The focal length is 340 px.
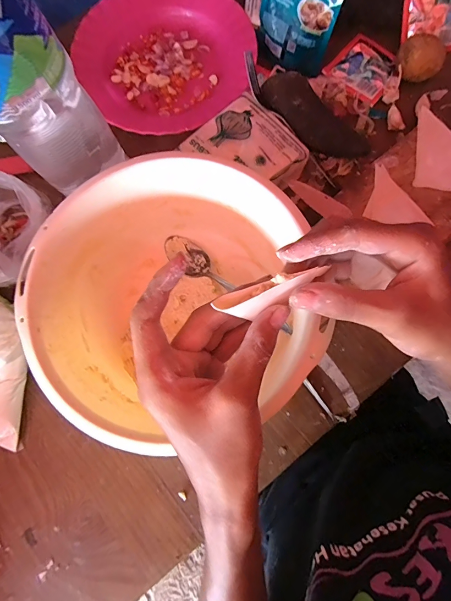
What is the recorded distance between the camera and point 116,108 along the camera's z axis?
0.41m

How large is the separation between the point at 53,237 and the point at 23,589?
331 mm

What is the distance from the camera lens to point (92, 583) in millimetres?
345

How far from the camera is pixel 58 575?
1.137 feet

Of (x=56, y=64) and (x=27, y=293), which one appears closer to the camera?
(x=56, y=64)

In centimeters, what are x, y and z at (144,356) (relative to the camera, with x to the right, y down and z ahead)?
(-4.4, 3.1, 19.4)

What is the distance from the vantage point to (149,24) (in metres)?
0.44

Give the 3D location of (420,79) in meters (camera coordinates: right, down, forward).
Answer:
(0.236, -0.267, 0.394)

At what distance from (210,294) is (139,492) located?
0.21m

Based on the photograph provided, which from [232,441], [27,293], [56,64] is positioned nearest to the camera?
[232,441]

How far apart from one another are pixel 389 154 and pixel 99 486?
470 mm

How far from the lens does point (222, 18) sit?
1.386 feet

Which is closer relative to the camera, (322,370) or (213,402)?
(213,402)

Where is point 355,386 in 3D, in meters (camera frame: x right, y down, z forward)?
(0.136, 0.090, 0.358)

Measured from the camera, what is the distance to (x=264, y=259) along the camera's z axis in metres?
0.37

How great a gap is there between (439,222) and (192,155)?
27.2cm

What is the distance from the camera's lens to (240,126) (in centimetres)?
36.3

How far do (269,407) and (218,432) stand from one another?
77mm

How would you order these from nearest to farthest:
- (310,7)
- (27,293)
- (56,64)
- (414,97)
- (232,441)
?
(232,441) < (56,64) < (27,293) < (310,7) < (414,97)

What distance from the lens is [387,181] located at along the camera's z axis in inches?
14.61

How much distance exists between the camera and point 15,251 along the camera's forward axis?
0.34m

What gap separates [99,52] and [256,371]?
18.13 inches

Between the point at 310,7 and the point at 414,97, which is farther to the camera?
the point at 414,97
